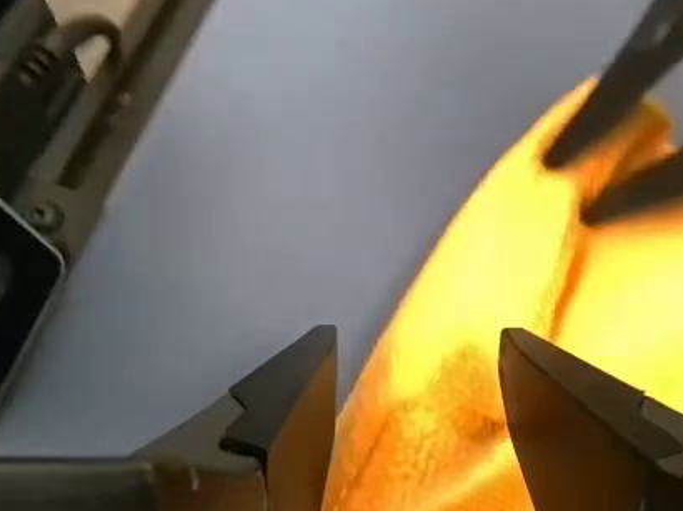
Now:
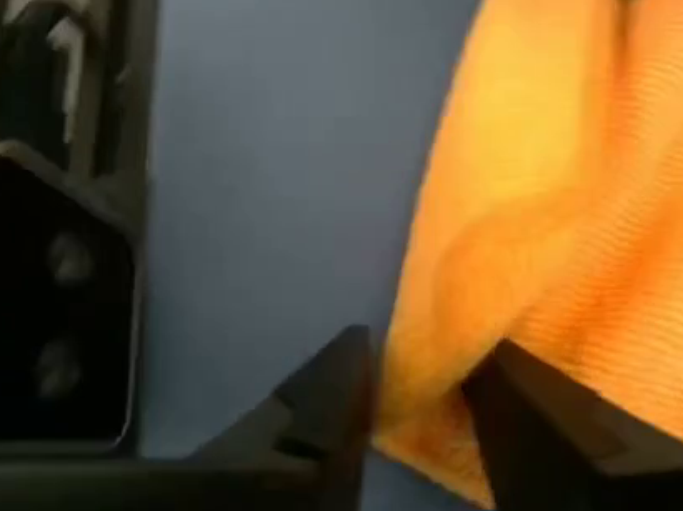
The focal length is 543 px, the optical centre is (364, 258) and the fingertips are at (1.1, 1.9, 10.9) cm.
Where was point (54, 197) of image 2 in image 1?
[3, 220]
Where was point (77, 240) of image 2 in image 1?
[5, 259]
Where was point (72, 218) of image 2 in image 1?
[8, 238]
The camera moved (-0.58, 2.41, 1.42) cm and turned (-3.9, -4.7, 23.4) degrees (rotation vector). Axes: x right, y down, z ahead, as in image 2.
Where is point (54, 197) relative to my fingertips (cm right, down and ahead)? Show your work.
Match in image 1: (3, 220)
Lens distortion: small
Corrected for the turn = (3, 220) rotated by (3.9, 4.7, -23.4) degrees = (70, 317)
Parallax in y = 317 - 197 = 120 px
Pixels from centre = 317 - 258 = 59 px
Depth = (focal length * move down - pixels from centre * move ahead) / parallax = (543 * 2.41 - 59 * 1.42) / 120 = (1308.63 - 83.78) / 120 = 1224.85 / 120 = 10.2 cm
Right of the camera = (x - centre x) * depth / focal length = (54 - 364) * 10.2 / 543 = -5.8 cm
Down from the camera = (y - centre y) * depth / focal length = (197 - 258) * 10.2 / 543 = -1.1 cm
Offset = (right, down, depth) - fingertips = (-5.8, -1.1, 10.2) - (1.1, 1.9, 10.9) = (-6.9, -3.0, -0.7) cm
If I closed now, would that point be between the fingertips? no
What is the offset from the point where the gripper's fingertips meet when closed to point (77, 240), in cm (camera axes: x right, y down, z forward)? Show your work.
Match in image 1: (5, 259)
Lens distortion: small
Corrected for the turn = (5, 259) rotated by (3.9, 4.7, -23.4) degrees = (87, 350)
Parallax in y = 350 - 240 = 110 px
Pixels from centre = 350 - 258 = 92 px
Depth = (focal length * move down - pixels from centre * move ahead) / parallax = (543 * 2.41 - 92 * 1.42) / 110 = (1308.63 - 130.64) / 110 = 1177.99 / 110 = 10.7 cm
Right of the camera = (x - centre x) * depth / focal length = (77 - 364) * 10.7 / 543 = -5.7 cm
Down from the camera = (y - centre y) * depth / focal length = (240 - 258) * 10.7 / 543 = -0.4 cm
Offset = (right, down, depth) - fingertips = (-5.7, -0.4, 10.7) - (1.1, 1.9, 10.9) = (-6.8, -2.3, -0.2) cm
If I closed now, would that point be between the fingertips? no
